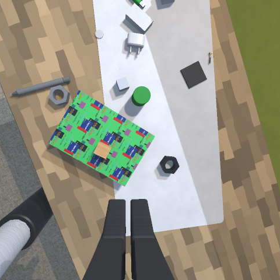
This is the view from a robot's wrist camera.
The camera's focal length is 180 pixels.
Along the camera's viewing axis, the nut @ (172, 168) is 452 mm out.
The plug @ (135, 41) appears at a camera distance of 411 mm.
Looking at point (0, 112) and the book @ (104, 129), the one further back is point (0, 112).
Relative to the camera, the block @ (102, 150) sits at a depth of 384 mm.
